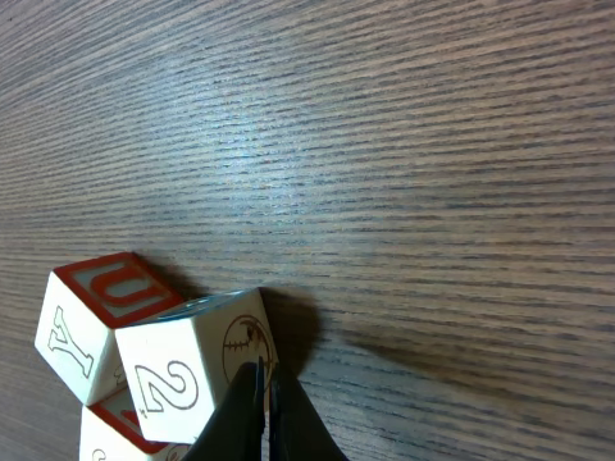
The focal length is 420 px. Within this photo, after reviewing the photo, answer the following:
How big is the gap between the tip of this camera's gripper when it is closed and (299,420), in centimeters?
3.0

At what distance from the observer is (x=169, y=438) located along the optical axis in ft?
0.323

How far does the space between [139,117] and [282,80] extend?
0.053 m

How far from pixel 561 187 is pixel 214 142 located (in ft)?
0.275

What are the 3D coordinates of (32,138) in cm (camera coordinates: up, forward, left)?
(3.7, 15.7, 11.1)

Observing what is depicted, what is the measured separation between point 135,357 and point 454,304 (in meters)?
0.077

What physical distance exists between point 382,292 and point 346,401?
0.105 ft

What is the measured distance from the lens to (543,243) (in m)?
0.086

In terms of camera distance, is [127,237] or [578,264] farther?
[127,237]

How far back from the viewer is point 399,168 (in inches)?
3.79

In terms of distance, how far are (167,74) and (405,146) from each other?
0.246 ft

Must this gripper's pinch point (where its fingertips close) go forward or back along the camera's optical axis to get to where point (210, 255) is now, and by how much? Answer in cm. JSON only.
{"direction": "forward", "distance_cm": 2.9}

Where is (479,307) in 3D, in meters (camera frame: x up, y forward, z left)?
(-0.017, 0.093, -0.037)

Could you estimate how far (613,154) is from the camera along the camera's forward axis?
80 millimetres

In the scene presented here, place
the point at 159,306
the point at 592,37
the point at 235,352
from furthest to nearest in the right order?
the point at 159,306 → the point at 235,352 → the point at 592,37

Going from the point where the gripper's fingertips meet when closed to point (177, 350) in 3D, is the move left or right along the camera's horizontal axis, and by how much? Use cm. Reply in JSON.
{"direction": "left", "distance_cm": 2.0}

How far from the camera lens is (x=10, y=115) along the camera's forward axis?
0.162 meters

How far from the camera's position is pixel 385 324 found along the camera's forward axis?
103mm

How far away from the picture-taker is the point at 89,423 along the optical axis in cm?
11.6

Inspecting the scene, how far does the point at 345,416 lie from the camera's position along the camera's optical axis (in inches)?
4.38

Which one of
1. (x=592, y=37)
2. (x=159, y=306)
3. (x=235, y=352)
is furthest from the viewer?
(x=159, y=306)

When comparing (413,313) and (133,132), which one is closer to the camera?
(413,313)

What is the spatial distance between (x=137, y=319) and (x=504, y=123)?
0.102 m

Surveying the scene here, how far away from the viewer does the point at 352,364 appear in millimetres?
108

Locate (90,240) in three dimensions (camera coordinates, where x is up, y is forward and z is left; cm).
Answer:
(-0.4, 14.9, 8.2)

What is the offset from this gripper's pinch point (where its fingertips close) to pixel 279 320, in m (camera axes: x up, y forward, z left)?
(0.009, 0.021, -0.002)
